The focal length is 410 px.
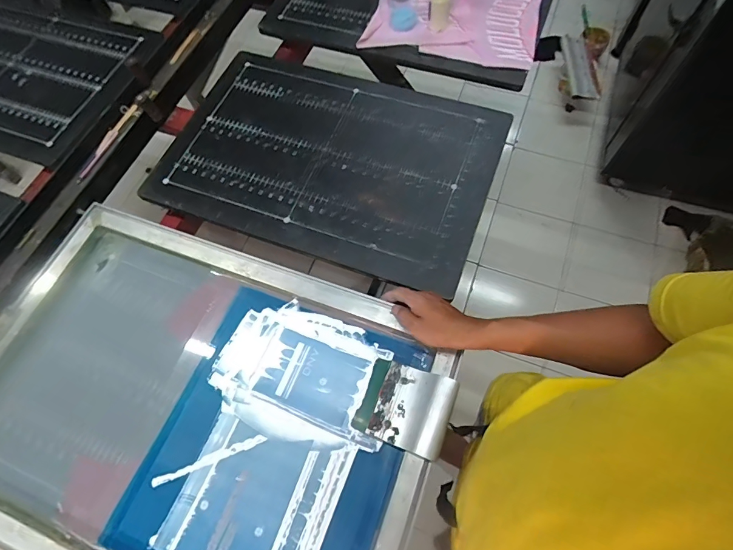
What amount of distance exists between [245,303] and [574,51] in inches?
65.67

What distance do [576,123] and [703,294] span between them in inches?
60.69

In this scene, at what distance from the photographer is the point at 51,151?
78.7 centimetres

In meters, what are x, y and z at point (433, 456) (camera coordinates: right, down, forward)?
(0.080, 0.218, 0.488)

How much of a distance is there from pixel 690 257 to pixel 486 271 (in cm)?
63.0

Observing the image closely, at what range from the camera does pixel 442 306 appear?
1.774ft

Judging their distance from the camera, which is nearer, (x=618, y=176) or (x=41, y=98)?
(x=41, y=98)

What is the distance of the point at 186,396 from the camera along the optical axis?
589 millimetres

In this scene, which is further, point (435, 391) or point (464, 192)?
point (464, 192)

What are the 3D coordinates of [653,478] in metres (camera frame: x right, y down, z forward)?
(0.170, 0.120, 0.241)

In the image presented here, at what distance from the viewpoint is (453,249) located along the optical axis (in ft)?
2.128

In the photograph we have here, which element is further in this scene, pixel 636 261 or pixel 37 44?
pixel 636 261

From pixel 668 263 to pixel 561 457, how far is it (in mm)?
1300

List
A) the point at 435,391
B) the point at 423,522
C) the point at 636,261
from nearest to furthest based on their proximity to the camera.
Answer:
1. the point at 435,391
2. the point at 423,522
3. the point at 636,261

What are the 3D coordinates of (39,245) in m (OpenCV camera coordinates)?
(-0.564, -0.051, 0.701)

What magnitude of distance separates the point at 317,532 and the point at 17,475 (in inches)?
16.27

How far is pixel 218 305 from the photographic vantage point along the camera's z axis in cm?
63.1

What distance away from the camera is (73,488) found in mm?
540

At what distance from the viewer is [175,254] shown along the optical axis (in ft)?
2.162

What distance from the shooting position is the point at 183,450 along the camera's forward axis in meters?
0.555

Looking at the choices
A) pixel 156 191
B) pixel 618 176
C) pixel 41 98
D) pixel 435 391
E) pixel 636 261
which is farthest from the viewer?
pixel 618 176

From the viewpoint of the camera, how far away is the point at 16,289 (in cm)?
64.3

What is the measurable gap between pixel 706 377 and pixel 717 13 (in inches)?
45.76
